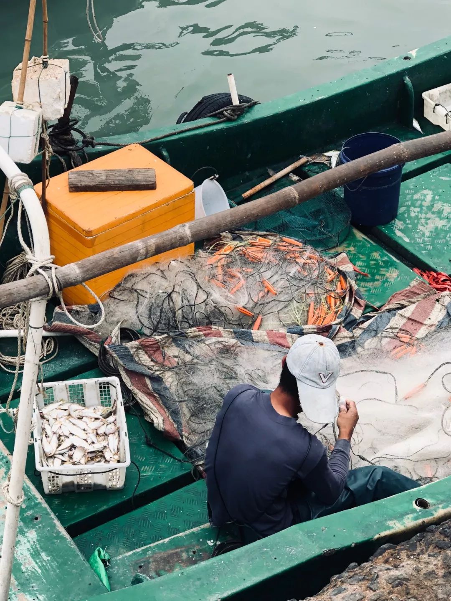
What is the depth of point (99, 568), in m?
3.557
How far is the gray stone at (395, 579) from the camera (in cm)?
286.7
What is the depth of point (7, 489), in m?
2.918
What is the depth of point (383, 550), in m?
3.031
